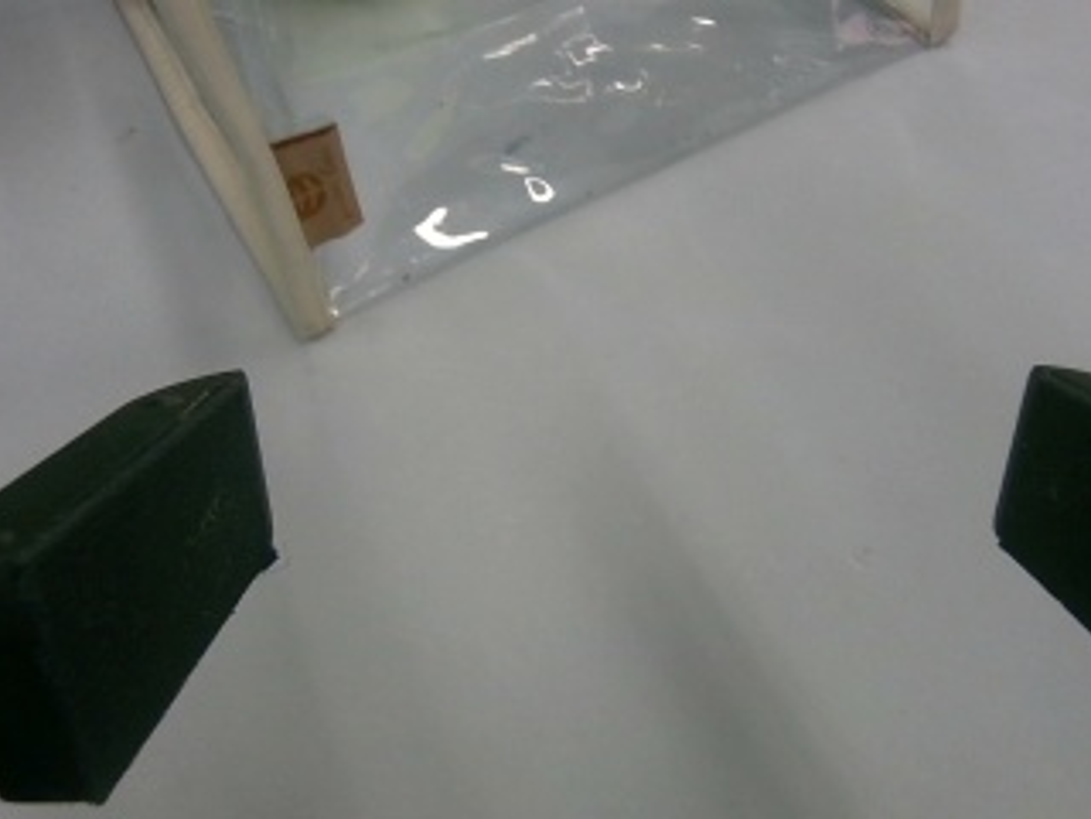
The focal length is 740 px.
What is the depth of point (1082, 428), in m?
0.08
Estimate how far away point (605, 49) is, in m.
0.28
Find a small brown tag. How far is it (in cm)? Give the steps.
Pixel: (311, 151)
Endpoints: (292, 195), (350, 175)
Span in the image = √((350 - 292)² + (195 - 175)²) = 61 px
Real span ≈ 1.5 cm
Depth = focal length × real span / span in the image = 740 × 1.5 / 61 = 18.2 cm
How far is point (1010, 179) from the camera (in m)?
0.24
